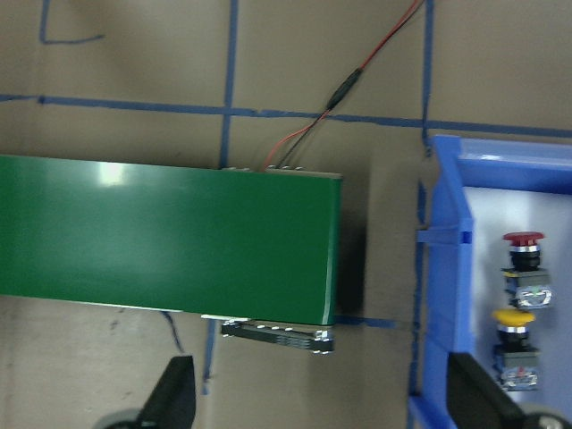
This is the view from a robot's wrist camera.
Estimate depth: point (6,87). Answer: 52.2 centimeters
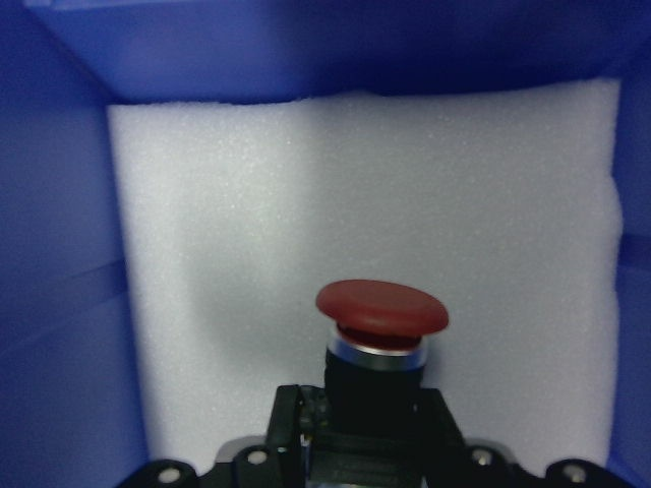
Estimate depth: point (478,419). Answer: 17.4 centimeters
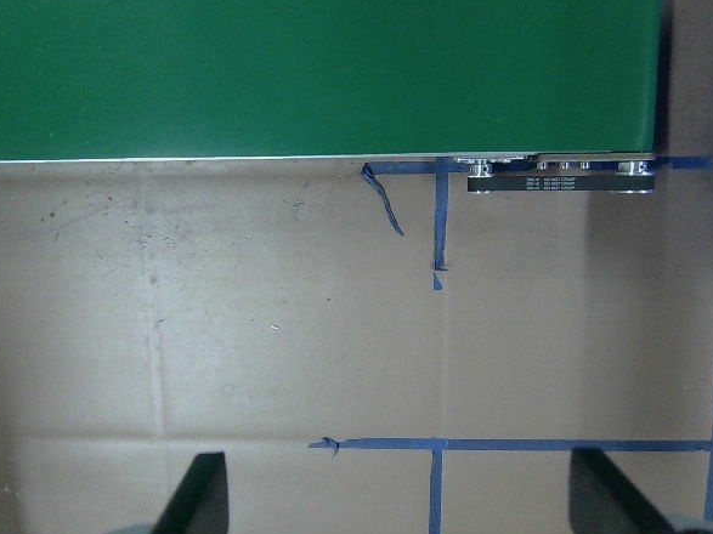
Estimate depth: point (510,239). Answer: 46.5 centimeters
